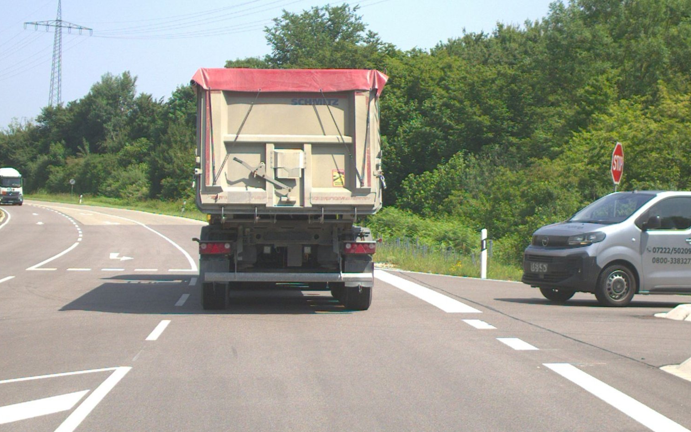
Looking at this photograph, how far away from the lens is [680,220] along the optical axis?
83.3ft

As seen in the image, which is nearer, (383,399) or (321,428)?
(321,428)

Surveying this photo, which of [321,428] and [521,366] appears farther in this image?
[521,366]

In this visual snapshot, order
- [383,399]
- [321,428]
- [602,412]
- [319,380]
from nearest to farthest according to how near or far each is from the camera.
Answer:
1. [321,428]
2. [602,412]
3. [383,399]
4. [319,380]

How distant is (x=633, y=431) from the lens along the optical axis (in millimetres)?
10653

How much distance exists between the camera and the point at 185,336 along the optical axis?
18166 mm

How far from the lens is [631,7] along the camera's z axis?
59.6m

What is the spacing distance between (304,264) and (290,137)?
10.5ft

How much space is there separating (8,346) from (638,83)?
4591cm

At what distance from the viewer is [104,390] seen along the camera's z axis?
42.4ft

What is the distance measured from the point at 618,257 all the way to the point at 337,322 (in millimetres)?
6066

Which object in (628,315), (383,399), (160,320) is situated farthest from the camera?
(628,315)

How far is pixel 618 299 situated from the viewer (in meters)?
24.4

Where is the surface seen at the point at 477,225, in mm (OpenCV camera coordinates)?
(4406, 309, 53170)

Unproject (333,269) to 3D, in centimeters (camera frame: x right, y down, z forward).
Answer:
(-18, 79, 2362)

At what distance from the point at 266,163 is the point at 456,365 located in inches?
266

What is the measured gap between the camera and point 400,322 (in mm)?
20213

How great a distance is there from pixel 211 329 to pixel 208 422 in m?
8.17

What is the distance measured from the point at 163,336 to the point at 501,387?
6125 mm

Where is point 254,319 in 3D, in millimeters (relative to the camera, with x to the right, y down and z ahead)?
(-1210, 1353, 20955)

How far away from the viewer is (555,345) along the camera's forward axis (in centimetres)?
1717

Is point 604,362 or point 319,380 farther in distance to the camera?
point 604,362

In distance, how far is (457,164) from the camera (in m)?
67.5
